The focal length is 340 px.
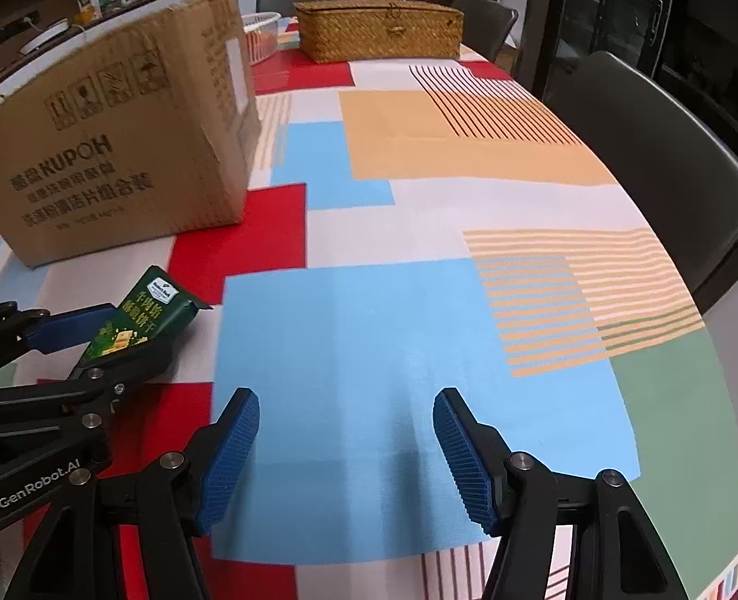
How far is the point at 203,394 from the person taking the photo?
14.8cm

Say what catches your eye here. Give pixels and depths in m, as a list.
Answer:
- woven lidded basket (379,28): 0.383 m
- packet (141,317): 0.139 m
- table (451,155): 0.264 m
- white basket (262,34): 0.389 m

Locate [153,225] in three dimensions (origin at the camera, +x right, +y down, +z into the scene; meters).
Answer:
(-0.146, -0.051, 0.193)

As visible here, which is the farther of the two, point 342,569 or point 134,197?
point 134,197

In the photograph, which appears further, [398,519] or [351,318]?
[351,318]

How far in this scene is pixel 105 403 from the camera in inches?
3.50

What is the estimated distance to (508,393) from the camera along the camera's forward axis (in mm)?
153

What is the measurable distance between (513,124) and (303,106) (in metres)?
0.228

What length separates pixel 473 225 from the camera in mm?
216

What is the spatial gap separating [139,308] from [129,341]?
0.061 feet

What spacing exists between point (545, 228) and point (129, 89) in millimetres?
272

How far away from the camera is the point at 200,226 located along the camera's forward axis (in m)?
0.204

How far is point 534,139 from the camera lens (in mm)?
294

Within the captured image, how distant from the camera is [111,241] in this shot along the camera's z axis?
0.194m

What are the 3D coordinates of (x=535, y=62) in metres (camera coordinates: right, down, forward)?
(0.919, -1.265, 1.325)

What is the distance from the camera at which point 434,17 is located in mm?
382

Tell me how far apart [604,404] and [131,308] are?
0.841 feet

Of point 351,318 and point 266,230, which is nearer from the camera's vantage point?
point 351,318
